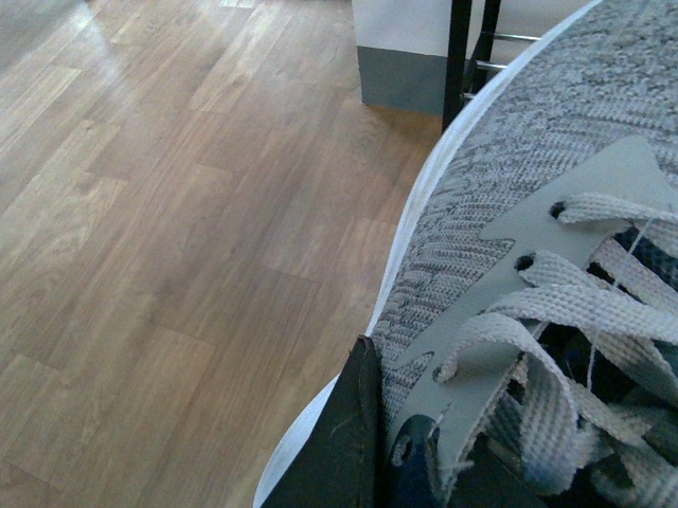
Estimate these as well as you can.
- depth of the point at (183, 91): 36.9 in
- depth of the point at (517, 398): 2.6 in
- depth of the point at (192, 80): 37.5 in
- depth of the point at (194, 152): 32.5 in
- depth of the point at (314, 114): 32.7 in
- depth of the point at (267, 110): 33.8 in
